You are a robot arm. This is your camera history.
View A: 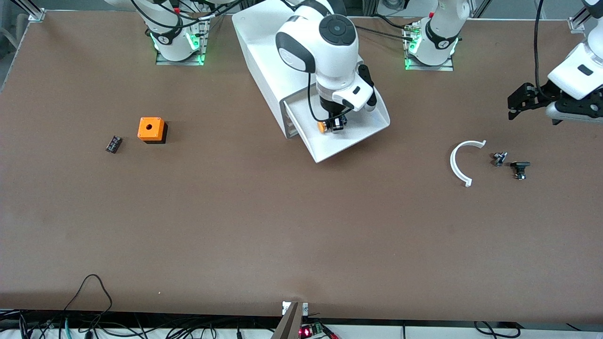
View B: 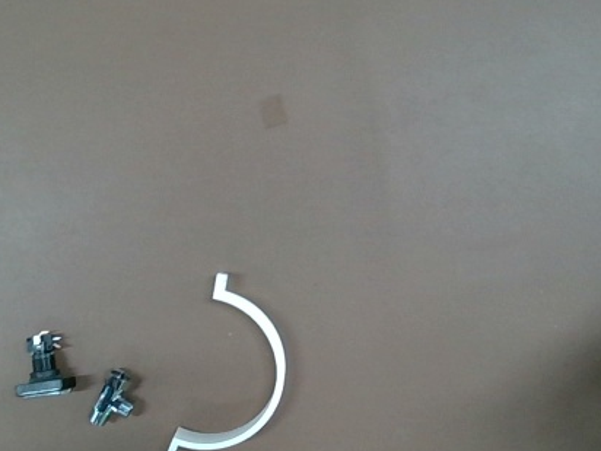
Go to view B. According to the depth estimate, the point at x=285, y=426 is 56.0 cm from the camera.
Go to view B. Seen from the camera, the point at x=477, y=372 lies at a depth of 56.0 cm.
